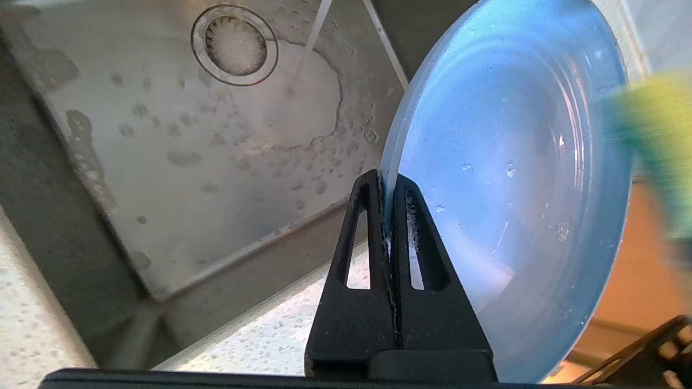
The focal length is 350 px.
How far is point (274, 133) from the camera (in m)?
0.486
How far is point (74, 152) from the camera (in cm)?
38.3
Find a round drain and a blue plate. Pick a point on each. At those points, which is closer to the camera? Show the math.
Round drain: at (234, 38), depth ≈ 47.6 cm
Blue plate: at (498, 145), depth ≈ 18.4 cm
Depths: 18.4 < 47.6
Closer: blue plate
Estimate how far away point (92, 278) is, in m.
0.281
